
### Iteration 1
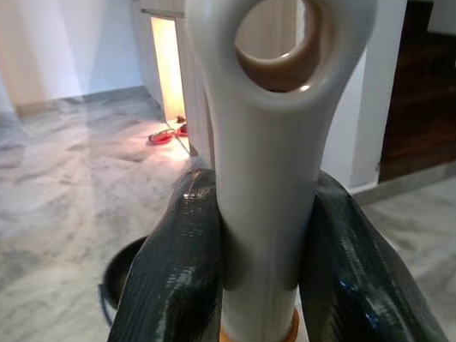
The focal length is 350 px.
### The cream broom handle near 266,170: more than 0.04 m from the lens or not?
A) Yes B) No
A) Yes

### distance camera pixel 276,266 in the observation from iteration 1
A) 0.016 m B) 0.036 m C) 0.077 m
C) 0.077 m


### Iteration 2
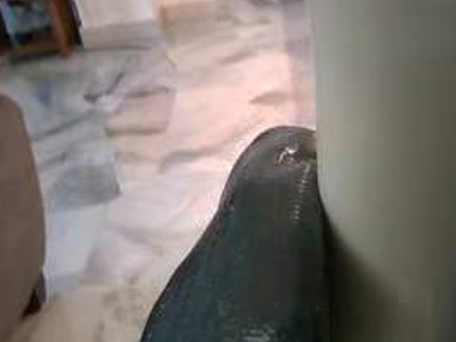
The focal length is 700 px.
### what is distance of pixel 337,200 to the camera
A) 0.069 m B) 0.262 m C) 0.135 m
A) 0.069 m


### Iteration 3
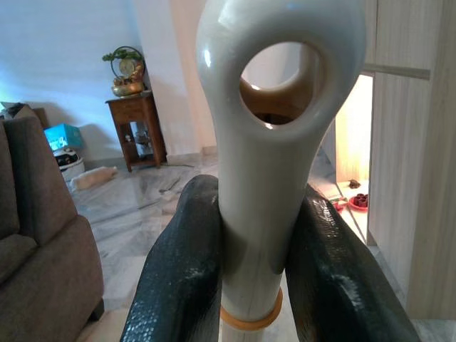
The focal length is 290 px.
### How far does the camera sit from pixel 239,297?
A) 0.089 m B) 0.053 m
A) 0.089 m

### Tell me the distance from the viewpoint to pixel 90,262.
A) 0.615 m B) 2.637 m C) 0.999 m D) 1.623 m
C) 0.999 m

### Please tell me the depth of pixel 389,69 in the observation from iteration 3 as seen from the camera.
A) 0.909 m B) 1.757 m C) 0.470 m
A) 0.909 m


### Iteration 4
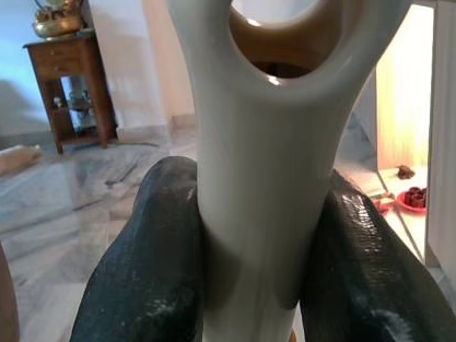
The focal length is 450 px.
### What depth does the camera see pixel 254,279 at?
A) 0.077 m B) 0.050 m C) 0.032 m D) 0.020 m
A) 0.077 m

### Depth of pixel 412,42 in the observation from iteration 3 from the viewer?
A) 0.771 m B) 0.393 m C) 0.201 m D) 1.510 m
A) 0.771 m


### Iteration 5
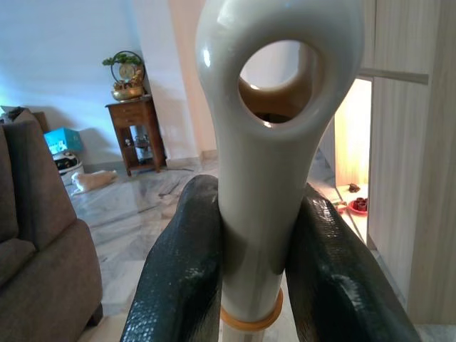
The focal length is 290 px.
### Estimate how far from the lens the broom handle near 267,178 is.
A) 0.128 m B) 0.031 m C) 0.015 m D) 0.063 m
D) 0.063 m

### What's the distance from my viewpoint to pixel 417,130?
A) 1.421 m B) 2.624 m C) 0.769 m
C) 0.769 m

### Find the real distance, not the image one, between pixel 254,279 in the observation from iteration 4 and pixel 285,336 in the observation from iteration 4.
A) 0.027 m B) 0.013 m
A) 0.027 m

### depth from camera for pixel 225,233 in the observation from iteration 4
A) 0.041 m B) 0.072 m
B) 0.072 m

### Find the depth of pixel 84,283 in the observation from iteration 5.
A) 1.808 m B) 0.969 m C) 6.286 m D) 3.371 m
B) 0.969 m

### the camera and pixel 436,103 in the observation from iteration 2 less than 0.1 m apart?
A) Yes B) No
A) Yes

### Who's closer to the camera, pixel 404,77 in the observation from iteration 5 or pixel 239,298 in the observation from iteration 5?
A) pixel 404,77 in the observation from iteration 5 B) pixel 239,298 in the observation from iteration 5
B) pixel 239,298 in the observation from iteration 5

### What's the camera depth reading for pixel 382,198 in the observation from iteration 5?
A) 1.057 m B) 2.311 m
A) 1.057 m

